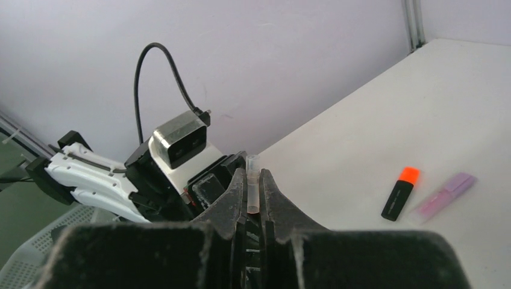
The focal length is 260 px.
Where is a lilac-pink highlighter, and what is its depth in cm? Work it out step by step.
Pixel: (462, 180)
Edges: (414, 221), (470, 174)
Size in pixels = sqrt((470 - 414)**2 + (221 - 174)**2) = 73 px
Physical size ~ 11.3 cm
Distance from the camera = focal length * physical size / size in pixels = 260 * 11.3 / 73 = 40.2 cm
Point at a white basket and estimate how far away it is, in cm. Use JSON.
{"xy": [18, 271], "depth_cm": 75.6}
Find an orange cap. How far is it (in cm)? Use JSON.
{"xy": [410, 173], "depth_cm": 44.8}
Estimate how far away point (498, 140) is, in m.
0.427
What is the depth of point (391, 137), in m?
0.542
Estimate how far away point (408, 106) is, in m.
0.585
